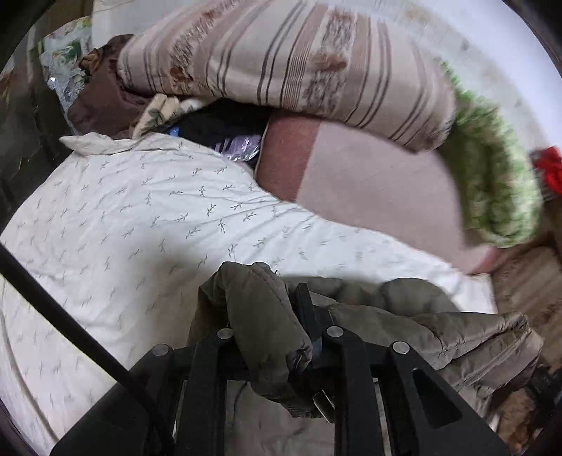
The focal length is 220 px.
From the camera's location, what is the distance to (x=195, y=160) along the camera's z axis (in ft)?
1.341

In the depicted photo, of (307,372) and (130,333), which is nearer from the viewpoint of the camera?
(307,372)

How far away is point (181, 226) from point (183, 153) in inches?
6.95

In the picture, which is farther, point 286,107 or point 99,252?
point 286,107

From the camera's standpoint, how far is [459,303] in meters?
0.394

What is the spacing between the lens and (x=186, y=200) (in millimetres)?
371

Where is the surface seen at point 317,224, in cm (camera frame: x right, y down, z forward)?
(7.6, -2.2, 43.3)

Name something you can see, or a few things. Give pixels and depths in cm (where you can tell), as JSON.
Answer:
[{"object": "pink blanket", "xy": [379, 189], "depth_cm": 39.5}, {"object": "striped beige duvet", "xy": [299, 63], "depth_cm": 26.8}, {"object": "white leaf-print sheet", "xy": [141, 218], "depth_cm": 32.6}, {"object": "olive-grey quilted jacket", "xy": [404, 316]}]

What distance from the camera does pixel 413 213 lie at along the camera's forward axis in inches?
16.01

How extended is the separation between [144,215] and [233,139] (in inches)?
10.04

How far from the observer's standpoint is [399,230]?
43.4 centimetres

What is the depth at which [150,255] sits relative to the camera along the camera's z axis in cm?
30.0

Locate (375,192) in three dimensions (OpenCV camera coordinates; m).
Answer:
(0.191, -0.086, 0.399)

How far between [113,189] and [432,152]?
28.45 inches

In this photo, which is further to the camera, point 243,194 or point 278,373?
point 243,194

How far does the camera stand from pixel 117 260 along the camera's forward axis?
278mm

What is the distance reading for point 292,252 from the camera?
372 mm

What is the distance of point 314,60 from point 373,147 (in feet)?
0.666
